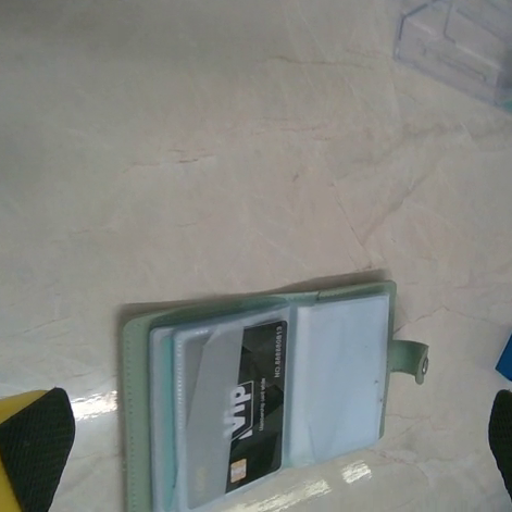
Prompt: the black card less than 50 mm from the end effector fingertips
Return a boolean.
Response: False

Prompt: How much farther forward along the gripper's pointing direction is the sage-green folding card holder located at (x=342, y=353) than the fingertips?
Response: 117 mm.

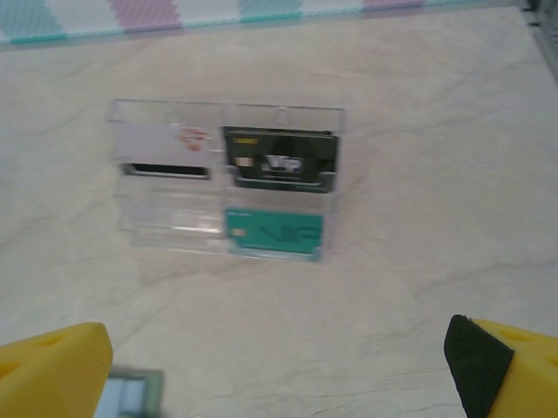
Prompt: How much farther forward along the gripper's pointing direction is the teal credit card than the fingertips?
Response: 197 mm.

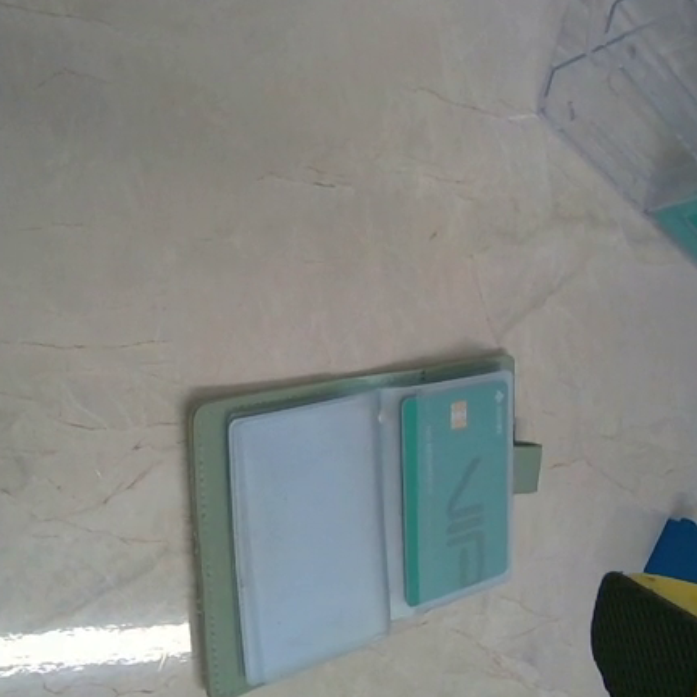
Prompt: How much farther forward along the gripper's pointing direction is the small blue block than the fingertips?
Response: 211 mm.

